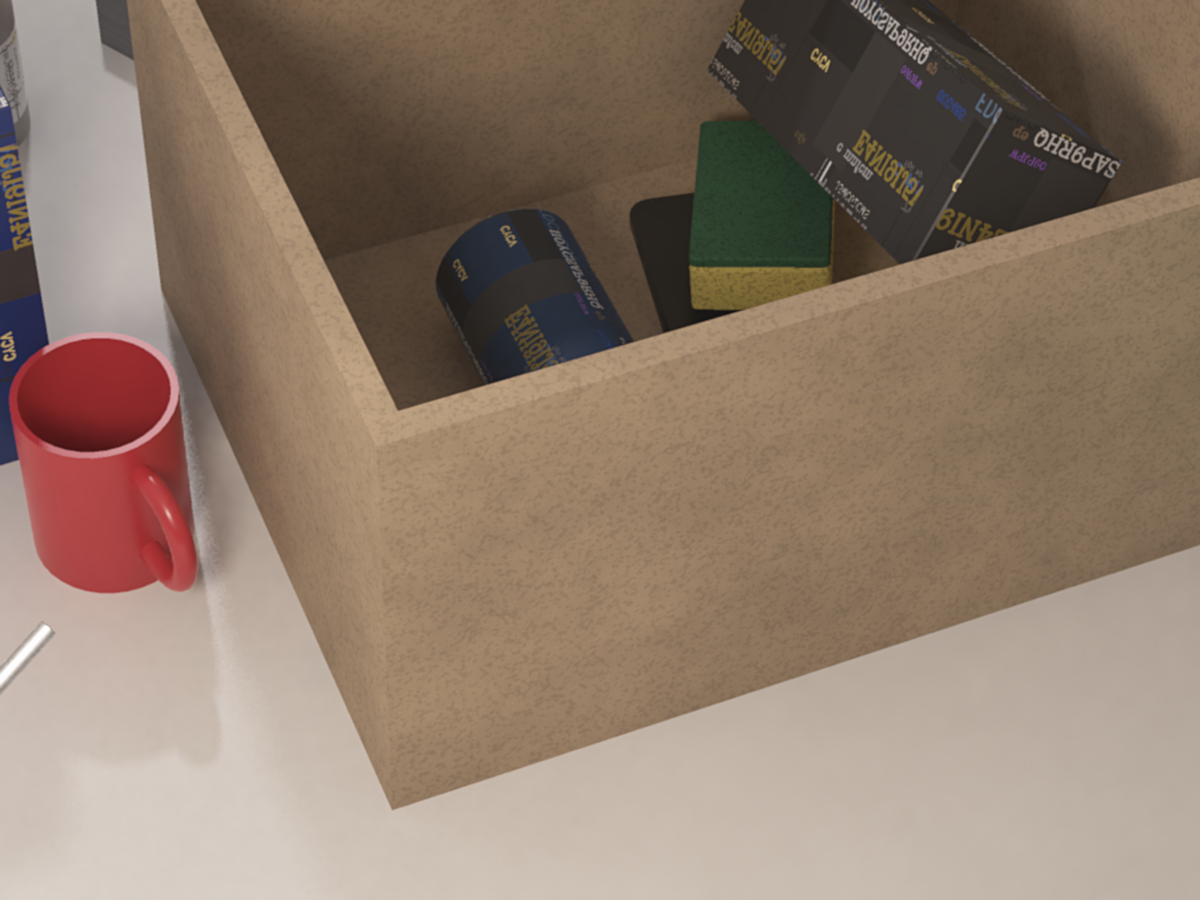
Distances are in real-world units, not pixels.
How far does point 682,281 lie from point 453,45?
0.150 m

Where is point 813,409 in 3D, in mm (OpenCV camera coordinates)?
(78, -15, 1118)

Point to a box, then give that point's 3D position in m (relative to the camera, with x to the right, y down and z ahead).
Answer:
[909,121], at (0.124, -0.132, 1.230)

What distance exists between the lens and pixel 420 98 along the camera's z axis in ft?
4.390

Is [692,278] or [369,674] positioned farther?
[692,278]

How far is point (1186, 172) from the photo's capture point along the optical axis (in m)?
1.270

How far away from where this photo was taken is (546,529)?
1107mm

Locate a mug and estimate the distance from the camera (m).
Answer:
(113, 493), 1.219 m

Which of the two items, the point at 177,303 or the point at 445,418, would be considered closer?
the point at 445,418

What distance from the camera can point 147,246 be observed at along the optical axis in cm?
139.6

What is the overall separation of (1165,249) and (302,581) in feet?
1.217

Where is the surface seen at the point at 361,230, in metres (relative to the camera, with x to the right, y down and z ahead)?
(-0.107, -0.099, 1.384)

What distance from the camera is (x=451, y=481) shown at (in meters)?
1.064

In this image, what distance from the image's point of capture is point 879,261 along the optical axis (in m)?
1.398

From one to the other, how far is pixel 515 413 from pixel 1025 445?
0.239 metres

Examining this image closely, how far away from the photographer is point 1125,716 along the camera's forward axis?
1.241 meters

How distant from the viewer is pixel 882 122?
1.245 metres

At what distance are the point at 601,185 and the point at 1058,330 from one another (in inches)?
13.32

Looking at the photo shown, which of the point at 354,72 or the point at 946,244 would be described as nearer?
the point at 946,244
